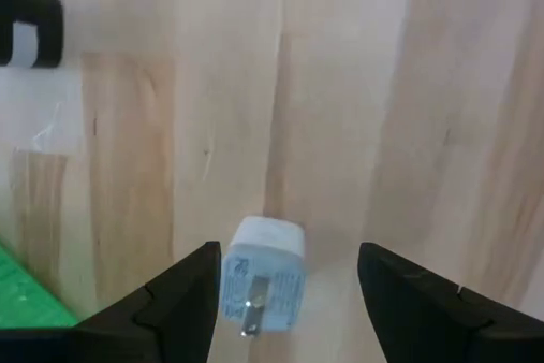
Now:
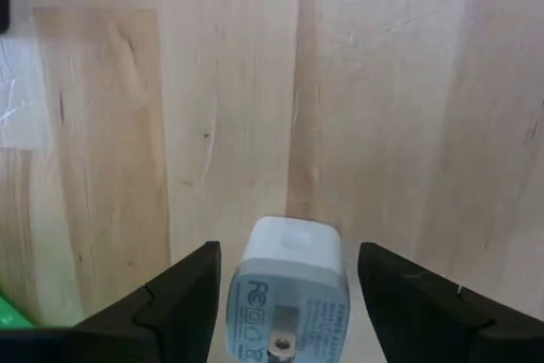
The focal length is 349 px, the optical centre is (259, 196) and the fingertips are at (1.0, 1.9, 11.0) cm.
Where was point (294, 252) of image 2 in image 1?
[269, 241]
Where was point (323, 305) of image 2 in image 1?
[286, 277]
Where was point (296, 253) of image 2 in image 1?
[270, 242]
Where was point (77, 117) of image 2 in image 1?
[107, 133]
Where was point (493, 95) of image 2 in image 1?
[410, 134]
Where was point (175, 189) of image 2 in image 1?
[179, 191]
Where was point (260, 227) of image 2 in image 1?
[245, 223]
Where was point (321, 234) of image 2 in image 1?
[289, 230]
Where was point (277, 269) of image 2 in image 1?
[256, 253]
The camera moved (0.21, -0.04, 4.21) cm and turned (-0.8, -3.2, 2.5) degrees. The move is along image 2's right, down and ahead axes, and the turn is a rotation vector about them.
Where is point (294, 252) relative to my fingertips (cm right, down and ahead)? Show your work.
Match in image 1: (269, 241)
Lens distortion: small
Without the rotation = (269, 241) rotated by (0.8, 3.2, -2.5) degrees = (290, 235)
Disparity in y = 235 - 252 = -17 px
Pixels from centre = 235 - 196 = 39 px
Depth = (focal length * move down - pixels from centre * move ahead) / disparity = (349 * (-0.04) - 39 * 4.21) / (-17) = (-13.96 - 164.19) / (-17) = -178.15 / (-17) = 10.5 cm
Right of the camera = (x - centre x) * depth / focal length = (294 - 259) * 10.5 / 349 = 1.1 cm
Down from the camera = (y - centre y) * depth / focal length = (252 - 196) * 10.5 / 349 = 1.7 cm
From the fingertips = (right, down, depth) - fingertips = (1.1, 1.7, 10.5) - (1.0, 1.9, 11.0) = (0.1, -0.2, -0.5) cm
If I closed now, would that point be between the fingertips? yes
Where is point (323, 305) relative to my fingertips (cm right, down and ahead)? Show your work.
Match in image 1: (286, 277)
Lens distortion: small
Without the rotation = (286, 277) rotated by (0.8, 3.2, -2.5) degrees = (309, 271)
Disparity in y = 271 - 305 = -34 px
Pixels from centre = 271 - 196 = 75 px
Depth = (focal length * move down - pixels from centre * move ahead) / disparity = (349 * (-0.04) - 75 * 4.21) / (-34) = (-13.96 - 315.75) / (-34) = -329.71 / (-34) = 9.7 cm
Right of the camera = (x - centre x) * depth / focal length = (323 - 259) * 9.7 / 349 = 1.8 cm
Down from the camera = (y - centre y) * depth / focal length = (305 - 196) * 9.7 / 349 = 3.0 cm
From the fingertips = (right, down, depth) - fingertips = (1.8, 3.0, 9.7) - (1.0, 1.9, 11.0) = (0.8, 1.1, -1.3) cm
If I closed now, would that point be between the fingertips? yes
